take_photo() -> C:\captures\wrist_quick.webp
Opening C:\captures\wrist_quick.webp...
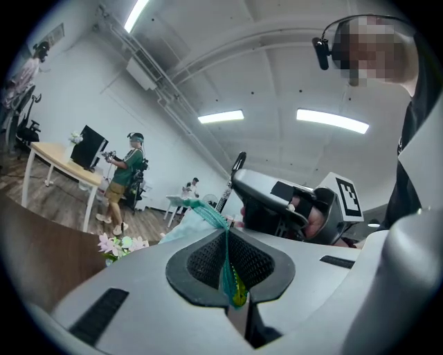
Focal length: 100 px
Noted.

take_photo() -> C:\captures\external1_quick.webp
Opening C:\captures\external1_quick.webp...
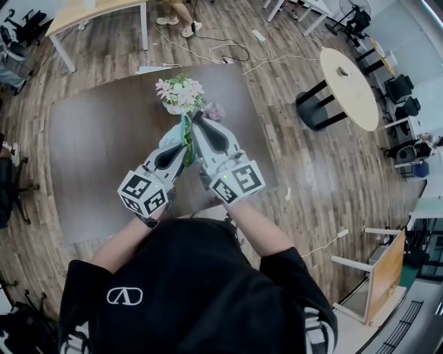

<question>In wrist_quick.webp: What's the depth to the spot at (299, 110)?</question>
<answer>About 1.23m.</answer>
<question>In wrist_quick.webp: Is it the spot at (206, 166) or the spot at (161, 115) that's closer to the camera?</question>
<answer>The spot at (161, 115).</answer>
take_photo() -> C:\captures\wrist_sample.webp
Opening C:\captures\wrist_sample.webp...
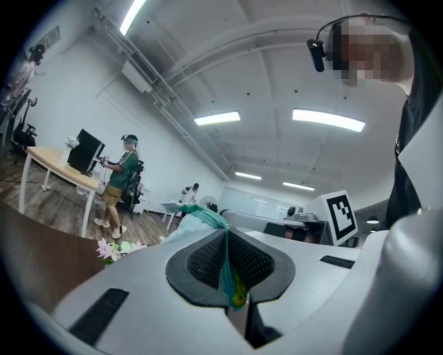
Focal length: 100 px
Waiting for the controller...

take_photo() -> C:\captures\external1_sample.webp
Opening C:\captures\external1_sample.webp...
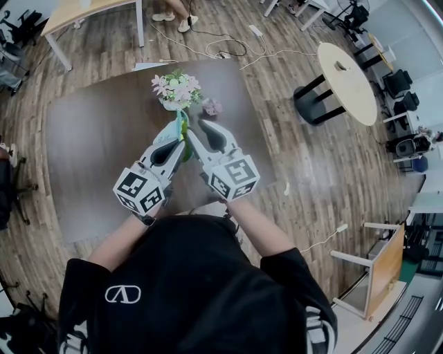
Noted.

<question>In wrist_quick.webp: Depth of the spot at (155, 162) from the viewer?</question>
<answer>About 2.84m.</answer>
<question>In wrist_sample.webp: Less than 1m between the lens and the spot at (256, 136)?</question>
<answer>No.</answer>
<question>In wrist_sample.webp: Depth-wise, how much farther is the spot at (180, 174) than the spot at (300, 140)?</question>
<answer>About 1.04m.</answer>
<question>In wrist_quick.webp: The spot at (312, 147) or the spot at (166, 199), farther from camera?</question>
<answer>The spot at (166, 199).</answer>
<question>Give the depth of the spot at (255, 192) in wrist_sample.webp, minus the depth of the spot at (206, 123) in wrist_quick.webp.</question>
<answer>1.57m.</answer>
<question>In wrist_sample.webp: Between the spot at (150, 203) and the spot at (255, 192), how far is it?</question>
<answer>About 4.67m.</answer>
